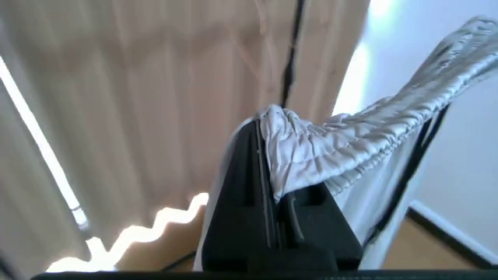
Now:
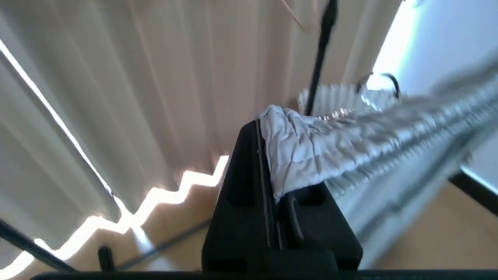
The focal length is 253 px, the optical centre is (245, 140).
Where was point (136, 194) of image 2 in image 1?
[112, 231]
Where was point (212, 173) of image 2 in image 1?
[187, 209]
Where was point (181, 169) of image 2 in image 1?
[158, 206]
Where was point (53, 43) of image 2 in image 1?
[55, 89]
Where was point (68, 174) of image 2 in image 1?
[46, 210]
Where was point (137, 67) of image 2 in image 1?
[126, 111]
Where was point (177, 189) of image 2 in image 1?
[152, 226]
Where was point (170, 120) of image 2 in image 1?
[151, 159]
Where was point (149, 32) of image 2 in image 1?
[141, 82]
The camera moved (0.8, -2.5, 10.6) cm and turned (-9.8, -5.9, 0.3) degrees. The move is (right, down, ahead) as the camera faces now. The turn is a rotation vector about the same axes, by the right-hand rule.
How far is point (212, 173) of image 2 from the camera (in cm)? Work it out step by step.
Match in image 1: (187, 209)
Lens distortion: small
With the camera's turn undone = (187, 209) rotated by (9.8, 5.9, -0.3) degrees = (216, 164)
Parallax in y = 164 - 173 = -9 px, too small to triangulate
Estimated depth ≈ 113.9 cm
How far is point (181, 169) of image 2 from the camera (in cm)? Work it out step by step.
Match in image 1: (158, 206)
Lens distortion: small
With the camera's turn undone = (158, 206) rotated by (9.8, 5.9, -0.3) degrees = (189, 160)
Parallax in y = 160 - 169 = -9 px, too small to triangulate
Estimated depth ≈ 104.5 cm
